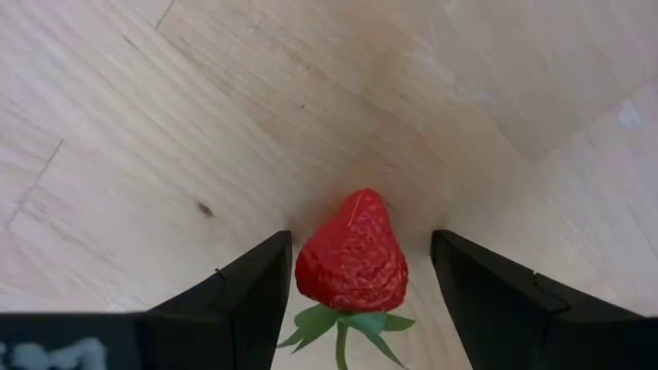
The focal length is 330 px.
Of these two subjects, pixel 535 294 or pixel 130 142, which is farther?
pixel 130 142

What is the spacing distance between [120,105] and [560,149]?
0.420 feet

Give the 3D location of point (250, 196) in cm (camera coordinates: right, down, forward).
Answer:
(-2.6, 0.3, 10.7)

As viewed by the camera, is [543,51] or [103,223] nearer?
[543,51]

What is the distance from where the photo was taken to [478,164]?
0.098m

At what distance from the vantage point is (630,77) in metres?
0.085

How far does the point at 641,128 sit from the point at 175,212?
0.141m

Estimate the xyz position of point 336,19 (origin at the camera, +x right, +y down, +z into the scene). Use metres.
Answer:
(0.001, -0.043, 0.084)

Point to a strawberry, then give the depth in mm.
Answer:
(353, 255), 84 mm

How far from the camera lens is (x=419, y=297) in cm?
12.1

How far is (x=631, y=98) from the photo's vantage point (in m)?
0.087

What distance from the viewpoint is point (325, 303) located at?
86 mm

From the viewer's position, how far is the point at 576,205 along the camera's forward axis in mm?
101

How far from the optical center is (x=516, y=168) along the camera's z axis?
9.7cm

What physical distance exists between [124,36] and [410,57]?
7.7 cm

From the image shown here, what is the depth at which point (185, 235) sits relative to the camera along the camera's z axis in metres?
0.116

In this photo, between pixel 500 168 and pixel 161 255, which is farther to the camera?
pixel 161 255

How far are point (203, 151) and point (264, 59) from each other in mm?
34
